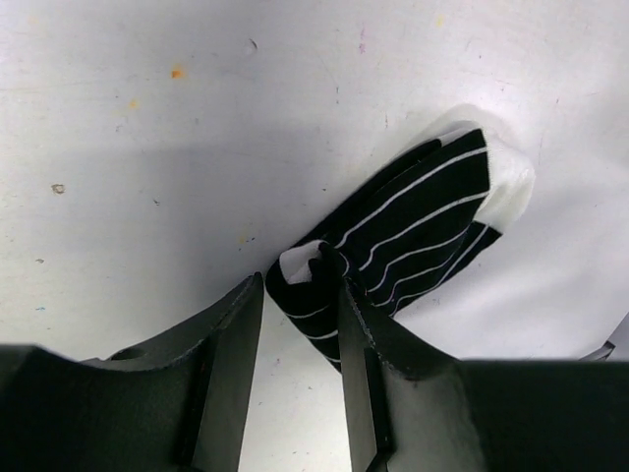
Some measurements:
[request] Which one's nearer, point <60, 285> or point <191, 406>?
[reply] Point <191, 406>.
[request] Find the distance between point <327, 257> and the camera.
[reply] 5.8 inches.
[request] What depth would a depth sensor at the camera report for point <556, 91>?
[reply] 7.1 inches.
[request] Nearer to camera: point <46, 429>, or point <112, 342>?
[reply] Point <46, 429>.
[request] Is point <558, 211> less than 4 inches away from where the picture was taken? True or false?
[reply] False.
